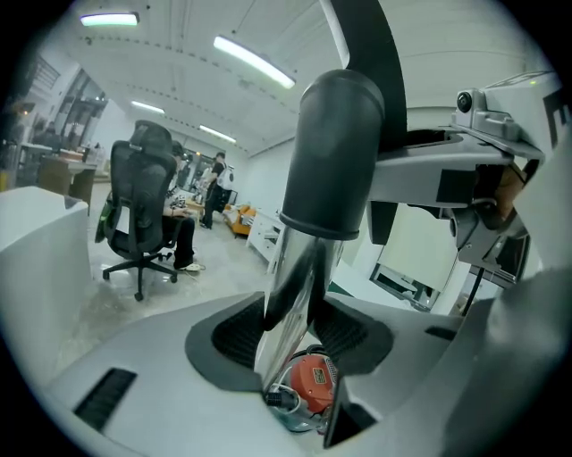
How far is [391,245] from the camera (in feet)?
4.316

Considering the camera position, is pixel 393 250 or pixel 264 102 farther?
pixel 264 102

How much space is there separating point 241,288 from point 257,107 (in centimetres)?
348.6

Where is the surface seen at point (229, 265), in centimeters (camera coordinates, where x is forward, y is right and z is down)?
(165.8, -77.5, 52.6)

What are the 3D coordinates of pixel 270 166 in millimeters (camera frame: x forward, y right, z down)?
(3665, -508, -1703)

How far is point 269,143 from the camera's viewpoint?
3836mm

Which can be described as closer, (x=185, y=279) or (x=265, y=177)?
(x=185, y=279)

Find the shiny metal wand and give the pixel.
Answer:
[292, 267]

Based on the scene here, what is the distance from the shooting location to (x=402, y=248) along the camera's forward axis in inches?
47.67

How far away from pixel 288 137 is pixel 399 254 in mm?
3404

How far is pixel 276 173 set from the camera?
10.845 feet

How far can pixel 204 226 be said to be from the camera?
9.020 feet

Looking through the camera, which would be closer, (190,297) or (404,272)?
(190,297)

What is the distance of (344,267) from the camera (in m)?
1.384

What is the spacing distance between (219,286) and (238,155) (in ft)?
15.573

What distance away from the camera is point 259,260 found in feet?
7.200

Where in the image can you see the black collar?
[340, 151]

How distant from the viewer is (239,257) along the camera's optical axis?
1.994m

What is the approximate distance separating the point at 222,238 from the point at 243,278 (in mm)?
1294
